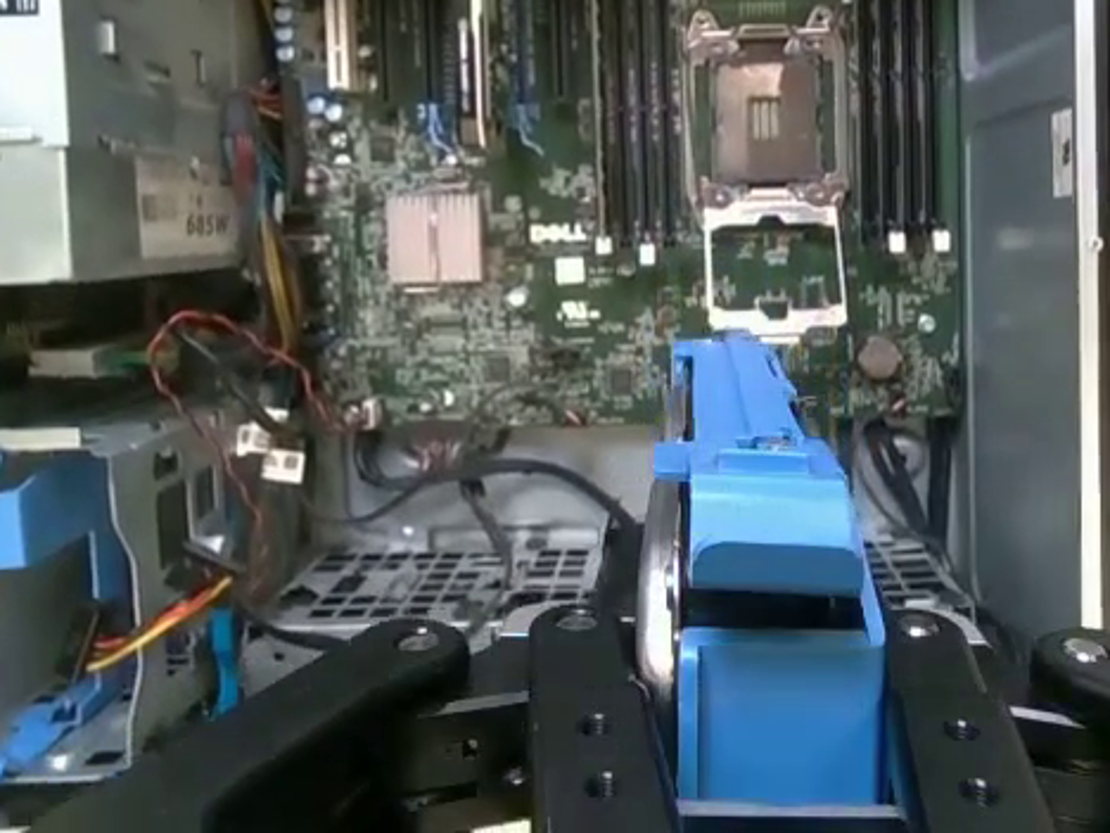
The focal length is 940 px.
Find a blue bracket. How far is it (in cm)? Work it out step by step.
Position in the image: (779, 706)
Edge pixels: (686, 577), (866, 564)
Size in the image = sqrt((866 - 686)**2 + (577 - 564)**2) = 180 px
Physical size ~ 2.0 cm
Depth = focal length * physical size / size in the image = 940 * 2.0 / 180 = 10.4 cm
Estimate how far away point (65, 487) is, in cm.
34.0
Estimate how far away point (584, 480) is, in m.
0.461
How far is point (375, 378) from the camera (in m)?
0.455
